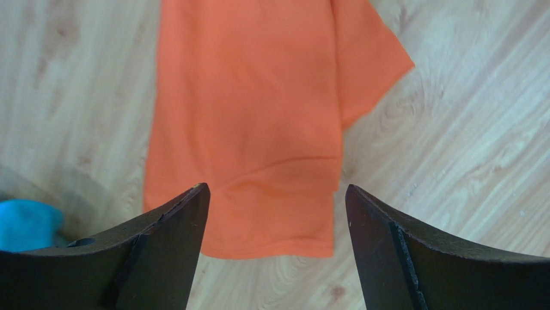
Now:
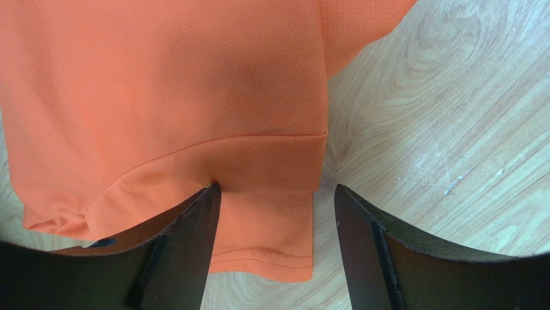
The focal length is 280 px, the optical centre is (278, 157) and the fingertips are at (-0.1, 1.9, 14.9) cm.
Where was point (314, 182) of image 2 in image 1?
[334, 188]
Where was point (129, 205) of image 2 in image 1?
[222, 205]
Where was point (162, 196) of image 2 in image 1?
[244, 198]
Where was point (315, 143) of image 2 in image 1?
[334, 162]
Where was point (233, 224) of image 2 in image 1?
[282, 220]
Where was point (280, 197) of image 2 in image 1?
[312, 199]
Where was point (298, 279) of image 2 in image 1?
[325, 255]
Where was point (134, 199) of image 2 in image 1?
[228, 200]
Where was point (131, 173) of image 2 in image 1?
[228, 184]
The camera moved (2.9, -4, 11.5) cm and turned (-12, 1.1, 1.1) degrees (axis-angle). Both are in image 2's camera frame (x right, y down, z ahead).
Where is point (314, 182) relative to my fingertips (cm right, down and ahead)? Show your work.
Match in image 1: (334, 188)
Lens distortion: small
Corrected for the turn = (334, 188) rotated by (12, -1.1, -1.1) degrees = (328, 128)
Parallax in y = 128 - 182 = -54 px
Pixels from centre = 128 - 157 = -29 px
Depth = (focal length · move down - pixels from centre · move ahead) / parallax = (280 · (-4) - (-29) · 11.5) / (-54) = (-1120 - (-333.5)) / (-54) = -786.5 / (-54) = 14.6 cm
Right of the camera = (x - centre x) · depth / focal length = (314 - 278) · 14.6 / 280 = 1.9 cm
Down from the camera = (y - centre y) · depth / focal length = (182 - 157) · 14.6 / 280 = 1.3 cm
Offset = (right, down, depth) - fingertips = (1.9, 1.3, 14.6) - (-0.1, 1.9, 14.9) = (2.0, -0.6, -0.3) cm
Would closing now pinch that exact spot? yes
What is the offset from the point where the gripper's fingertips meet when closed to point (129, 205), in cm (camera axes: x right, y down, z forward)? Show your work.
Match in image 1: (222, 205)
Lens distortion: small
Corrected for the turn = (222, 205) rotated by (12, -1.1, -1.1) degrees = (218, 147)
Parallax in x = 218 - 129 = 89 px
Pixels from centre = 218 - 278 = -60 px
Depth = (focal length · move right - pixels from centre · move ahead) / parallax = (280 · 2.9 - (-60) · 11.5) / 89 = (812 - (-690)) / 89 = 1502 / 89 = 16.9 cm
Right of the camera = (x - centre x) · depth / focal length = (129 - 278) · 16.9 / 280 = -9.0 cm
Down from the camera = (y - centre y) · depth / focal length = (205 - 157) · 16.9 / 280 = 2.9 cm
Offset = (right, down, depth) - fingertips = (-9.0, 2.9, 16.9) - (-0.1, 1.9, 14.9) = (-8.9, 1.0, 2.0) cm
Would closing now pinch that exact spot? no
